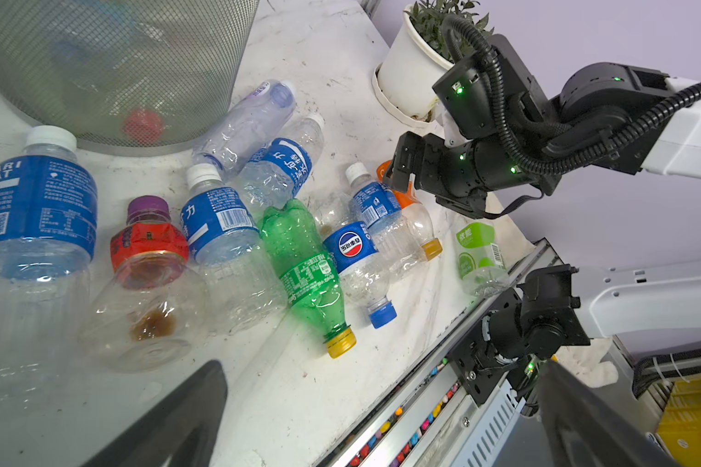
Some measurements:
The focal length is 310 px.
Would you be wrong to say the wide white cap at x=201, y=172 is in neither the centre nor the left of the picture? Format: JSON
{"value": "yes"}
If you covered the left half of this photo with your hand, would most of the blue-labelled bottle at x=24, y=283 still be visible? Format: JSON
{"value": "no"}
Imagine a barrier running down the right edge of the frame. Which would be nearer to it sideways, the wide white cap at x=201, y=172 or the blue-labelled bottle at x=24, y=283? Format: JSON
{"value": "the wide white cap"}
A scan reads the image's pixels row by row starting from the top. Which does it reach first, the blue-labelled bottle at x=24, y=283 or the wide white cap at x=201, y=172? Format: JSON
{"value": "the wide white cap"}
